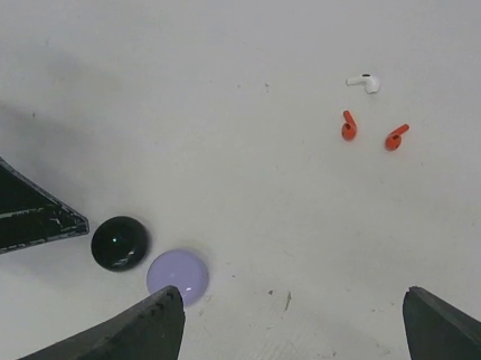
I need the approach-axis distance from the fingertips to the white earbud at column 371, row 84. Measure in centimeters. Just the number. 30.1
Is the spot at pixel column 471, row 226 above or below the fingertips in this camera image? above
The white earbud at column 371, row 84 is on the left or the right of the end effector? right
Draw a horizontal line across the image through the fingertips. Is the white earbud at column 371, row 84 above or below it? above
